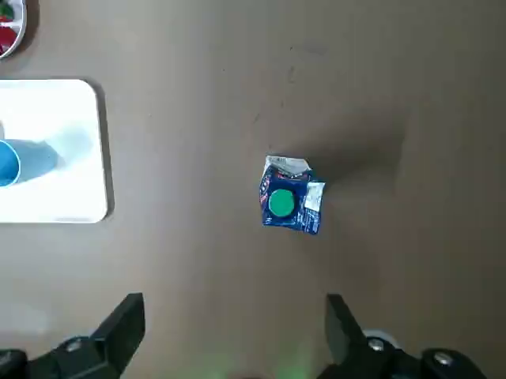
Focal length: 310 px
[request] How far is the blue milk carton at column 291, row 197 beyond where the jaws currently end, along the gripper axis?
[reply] 229 mm
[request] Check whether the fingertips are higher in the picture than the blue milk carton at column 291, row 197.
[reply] No
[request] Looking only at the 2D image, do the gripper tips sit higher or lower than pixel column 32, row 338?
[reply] Higher
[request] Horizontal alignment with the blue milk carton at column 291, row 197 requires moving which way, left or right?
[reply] Right
